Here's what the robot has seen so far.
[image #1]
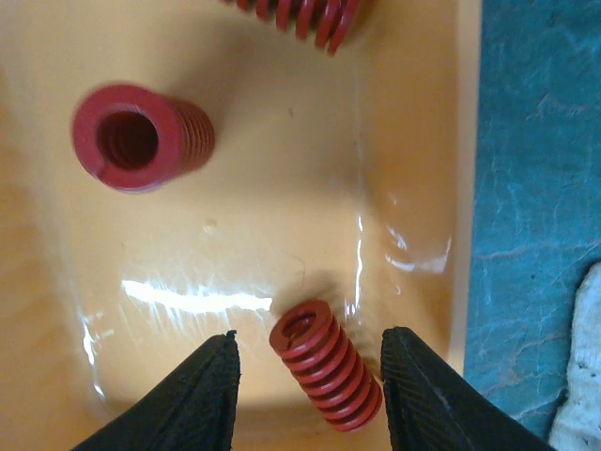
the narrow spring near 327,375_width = 1.1 inches
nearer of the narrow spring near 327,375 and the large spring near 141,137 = the large spring
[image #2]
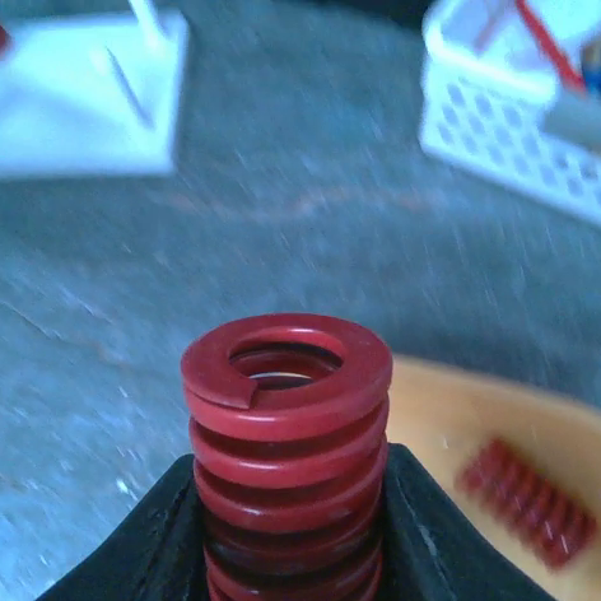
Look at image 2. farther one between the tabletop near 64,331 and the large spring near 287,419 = the tabletop
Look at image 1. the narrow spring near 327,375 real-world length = 2.3 inches
